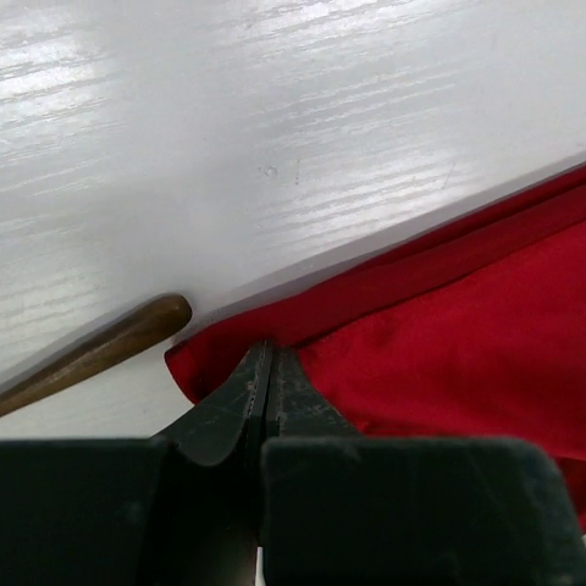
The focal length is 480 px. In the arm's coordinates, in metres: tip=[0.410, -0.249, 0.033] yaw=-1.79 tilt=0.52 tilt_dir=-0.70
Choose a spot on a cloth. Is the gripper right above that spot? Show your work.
Cloth: at (524, 322)
Going straight down, the gripper lands at: (268, 338)
Offset right in the picture ≈ 0.101 m
Offset up in the picture ≈ -0.008 m (measured parallel to the ground, though from here the point appears above the landing spot)
Picture right, in the arm's axes = (cos(yaw), sin(yaw)) = (cos(-1.79), sin(-1.79)) = (-0.217, -0.976)
Picture up, in the arm's axes = (-sin(yaw), cos(yaw)) = (0.976, -0.217)
Move = offset right * picture right + offset up * picture up = 0.101 * (-0.217, -0.976) + (-0.008) * (0.976, -0.217) = (-0.030, -0.097) m
New position = tip + move = (0.410, -0.249) + (-0.030, -0.097) = (0.380, -0.346) m
Distance to move = sqrt((-0.030)^2 + (-0.097)^2) = 0.102 m
Lined up (within 0.02 m)? 0.102 >= 0.02, so no
